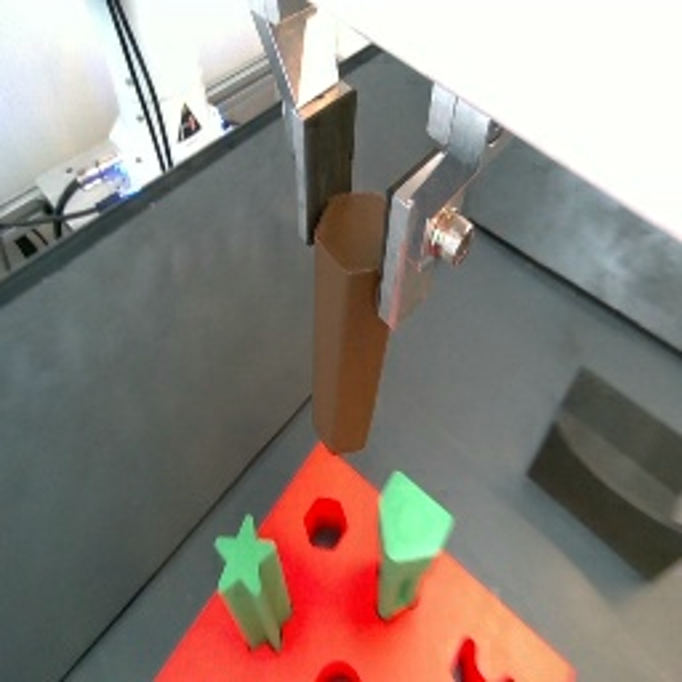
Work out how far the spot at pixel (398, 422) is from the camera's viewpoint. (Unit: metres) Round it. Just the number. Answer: 0.45
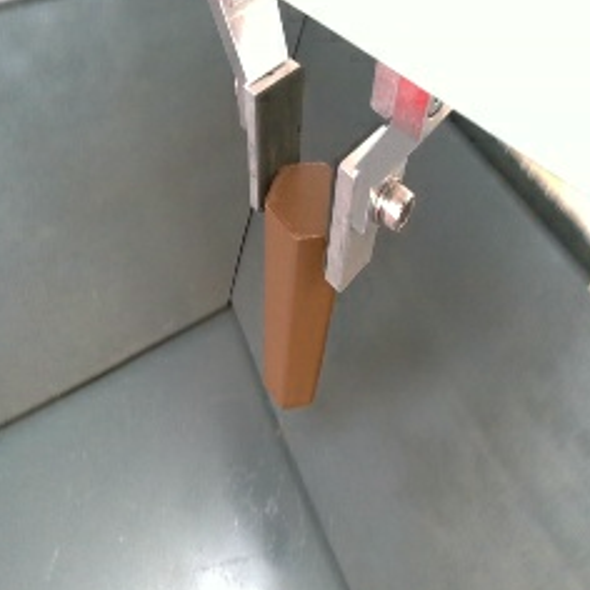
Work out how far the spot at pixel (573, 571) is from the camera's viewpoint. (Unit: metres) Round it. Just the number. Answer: 0.20
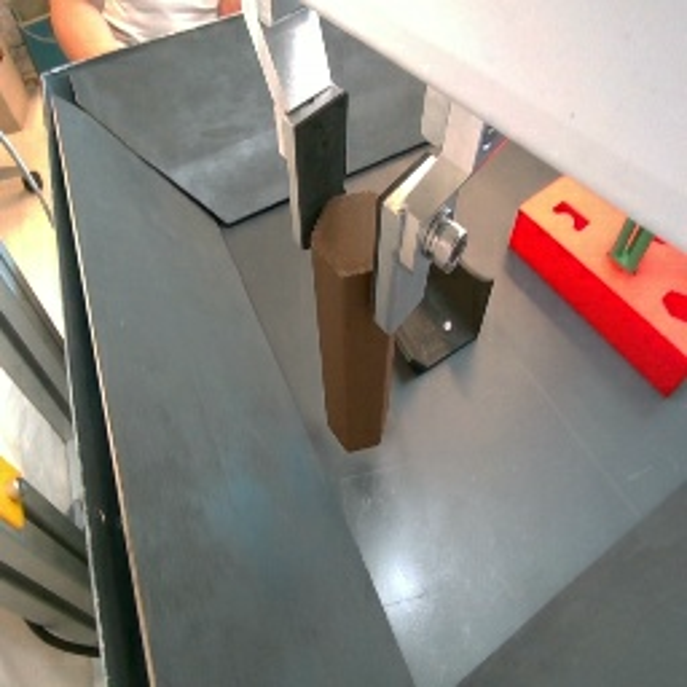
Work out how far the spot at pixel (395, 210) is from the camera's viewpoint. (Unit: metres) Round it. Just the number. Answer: 0.11
